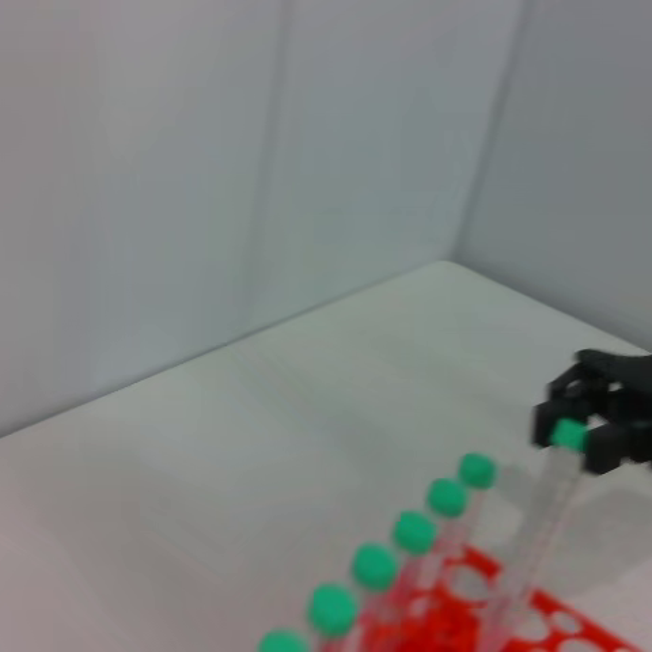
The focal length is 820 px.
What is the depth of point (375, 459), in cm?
64.1
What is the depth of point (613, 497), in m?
0.660
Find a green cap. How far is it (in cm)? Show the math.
Position in the image: (333, 607)
Endpoints: (307, 611), (357, 611)
Apparent span = 357 - 307 = 50 px
Real span ≈ 2.2 cm
Distance from the camera = focal length · real span / apparent span = 820 · 2.2 / 50 = 36.1 cm
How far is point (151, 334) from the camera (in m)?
0.659
